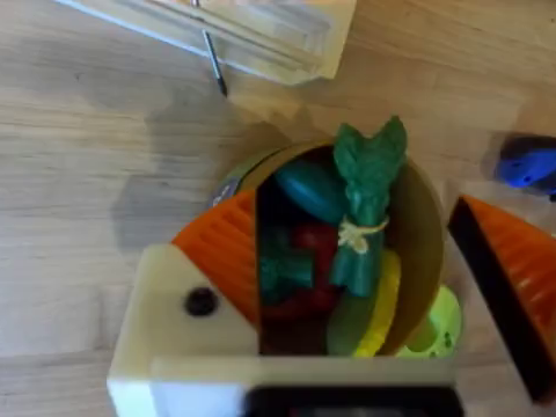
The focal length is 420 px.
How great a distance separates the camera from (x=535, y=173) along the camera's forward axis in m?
0.39

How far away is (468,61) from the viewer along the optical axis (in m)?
0.38

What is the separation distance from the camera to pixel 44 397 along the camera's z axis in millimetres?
264

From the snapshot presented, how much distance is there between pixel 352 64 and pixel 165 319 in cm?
28.5

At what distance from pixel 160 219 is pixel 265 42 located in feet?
0.44

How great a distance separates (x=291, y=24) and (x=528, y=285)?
201 mm

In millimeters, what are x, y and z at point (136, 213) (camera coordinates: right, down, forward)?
(-96, 4, 280)

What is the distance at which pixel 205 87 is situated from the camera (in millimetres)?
294

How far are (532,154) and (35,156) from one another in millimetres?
397

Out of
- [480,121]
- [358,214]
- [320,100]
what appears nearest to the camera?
[358,214]

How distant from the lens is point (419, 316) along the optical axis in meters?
0.26

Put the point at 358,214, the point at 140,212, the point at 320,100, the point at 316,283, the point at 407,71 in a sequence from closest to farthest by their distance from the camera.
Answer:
the point at 358,214 < the point at 316,283 < the point at 140,212 < the point at 320,100 < the point at 407,71

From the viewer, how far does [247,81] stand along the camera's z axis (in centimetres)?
30.6

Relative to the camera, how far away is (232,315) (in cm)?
10.8

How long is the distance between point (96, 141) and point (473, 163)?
1.047 ft

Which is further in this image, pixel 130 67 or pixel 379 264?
pixel 130 67

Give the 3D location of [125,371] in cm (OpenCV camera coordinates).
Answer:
(-3.5, 3.8, 9.5)

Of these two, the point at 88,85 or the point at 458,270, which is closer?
the point at 88,85

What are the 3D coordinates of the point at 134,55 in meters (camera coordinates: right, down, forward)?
(-0.094, -0.101, 0.273)

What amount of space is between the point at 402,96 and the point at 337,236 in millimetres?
166

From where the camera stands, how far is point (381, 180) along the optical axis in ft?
0.72

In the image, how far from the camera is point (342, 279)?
23.9cm

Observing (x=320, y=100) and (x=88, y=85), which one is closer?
(x=88, y=85)
